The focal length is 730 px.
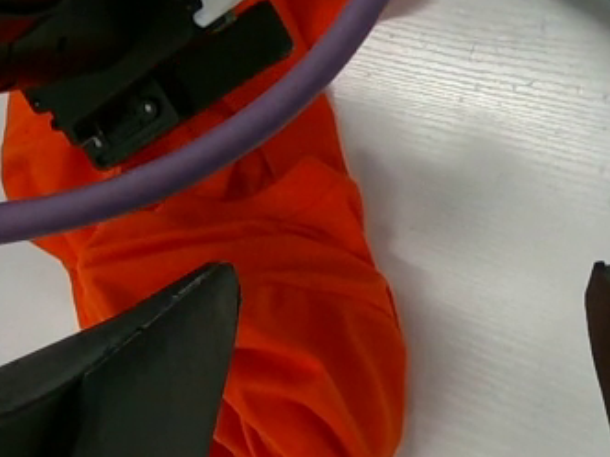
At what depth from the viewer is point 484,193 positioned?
1.123 ft

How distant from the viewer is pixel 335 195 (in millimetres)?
342

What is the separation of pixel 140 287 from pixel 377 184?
0.408 feet

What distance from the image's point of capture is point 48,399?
0.085m

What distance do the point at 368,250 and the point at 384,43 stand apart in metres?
0.114

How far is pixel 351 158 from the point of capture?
37.4 cm

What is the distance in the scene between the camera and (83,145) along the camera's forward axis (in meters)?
0.284

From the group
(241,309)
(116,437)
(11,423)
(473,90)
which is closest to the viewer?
(11,423)

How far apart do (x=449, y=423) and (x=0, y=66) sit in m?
0.234

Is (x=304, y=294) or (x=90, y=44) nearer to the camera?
(x=90, y=44)

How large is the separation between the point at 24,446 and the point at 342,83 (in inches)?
12.89

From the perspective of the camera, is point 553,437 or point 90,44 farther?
point 553,437

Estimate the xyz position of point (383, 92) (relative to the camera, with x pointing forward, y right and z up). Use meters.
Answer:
(0.374, 0.041, 0.071)

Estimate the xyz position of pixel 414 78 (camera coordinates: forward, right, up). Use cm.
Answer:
(36.8, 5.7, 7.8)

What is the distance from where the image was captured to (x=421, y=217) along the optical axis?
1.157 ft

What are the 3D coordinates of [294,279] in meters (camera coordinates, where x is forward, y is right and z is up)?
(0.315, -0.003, -0.022)

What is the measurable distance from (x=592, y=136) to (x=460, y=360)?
122mm

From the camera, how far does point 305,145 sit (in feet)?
1.217

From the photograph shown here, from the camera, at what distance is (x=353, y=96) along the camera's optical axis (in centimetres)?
38.1

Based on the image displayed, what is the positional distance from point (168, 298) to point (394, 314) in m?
0.215

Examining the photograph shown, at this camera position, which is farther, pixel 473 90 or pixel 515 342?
pixel 473 90

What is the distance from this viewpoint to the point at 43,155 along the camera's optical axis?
383mm

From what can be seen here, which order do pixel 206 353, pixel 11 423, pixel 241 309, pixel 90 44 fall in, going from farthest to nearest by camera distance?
pixel 241 309 > pixel 90 44 > pixel 206 353 > pixel 11 423
